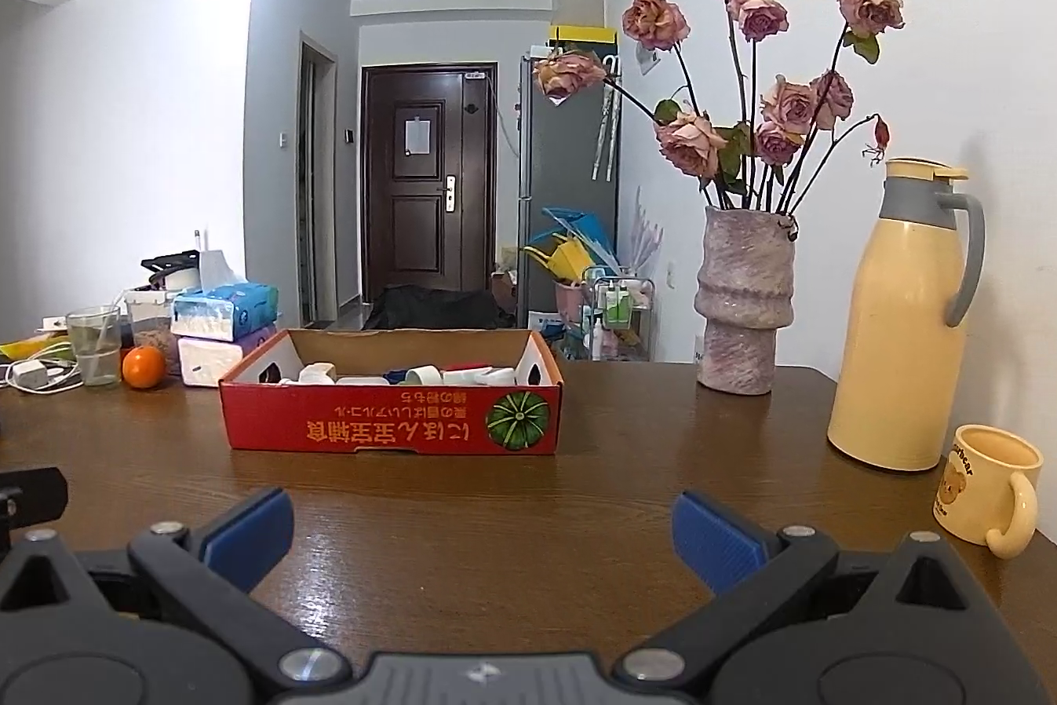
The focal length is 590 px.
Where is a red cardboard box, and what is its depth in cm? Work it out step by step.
Position in the image: (267, 418)
Edge pixels: (220, 392), (561, 392)
Apparent span = 561 − 220 = 341 px
True span ≈ 32.6 cm
Depth = focal length × true span / apparent span = 590 × 32.6 / 341 = 56.4 cm
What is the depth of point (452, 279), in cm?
509.2
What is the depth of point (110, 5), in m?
2.481
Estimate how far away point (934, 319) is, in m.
0.442
